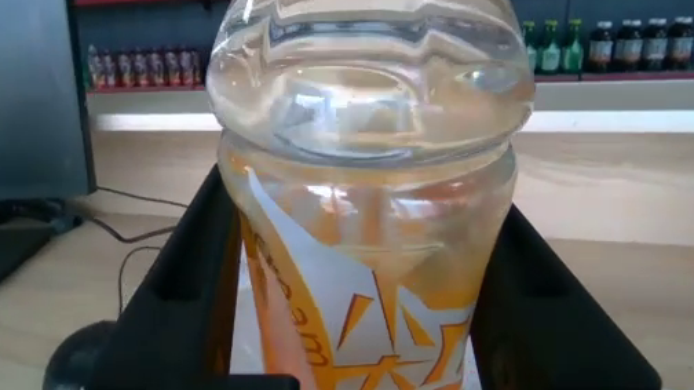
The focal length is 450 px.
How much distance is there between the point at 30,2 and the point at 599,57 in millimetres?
1508

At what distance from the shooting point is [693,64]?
157.8cm

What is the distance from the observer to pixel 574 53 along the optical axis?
140.5 centimetres

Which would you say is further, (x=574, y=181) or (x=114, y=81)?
(x=114, y=81)

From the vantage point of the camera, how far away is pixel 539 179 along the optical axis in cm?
52.3

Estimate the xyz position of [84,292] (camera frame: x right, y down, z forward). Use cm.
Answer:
(-28.4, 10.6, 46.8)

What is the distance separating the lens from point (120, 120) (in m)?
0.459

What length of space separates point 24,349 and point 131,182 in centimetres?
26.4

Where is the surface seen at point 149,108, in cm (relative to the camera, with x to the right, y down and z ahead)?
(-21.4, -9.4, 46.9)

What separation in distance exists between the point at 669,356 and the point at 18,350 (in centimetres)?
55.2

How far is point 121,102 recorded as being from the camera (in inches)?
19.65

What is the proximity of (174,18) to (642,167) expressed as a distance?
1.810m

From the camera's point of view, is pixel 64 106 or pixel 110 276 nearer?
pixel 64 106

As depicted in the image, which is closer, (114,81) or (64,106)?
(64,106)

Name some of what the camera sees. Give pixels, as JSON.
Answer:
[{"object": "bottle", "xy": [368, 210]}]

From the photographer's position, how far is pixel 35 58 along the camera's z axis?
419mm

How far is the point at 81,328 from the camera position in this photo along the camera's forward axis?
1.238 ft

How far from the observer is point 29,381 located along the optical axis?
36.0 centimetres
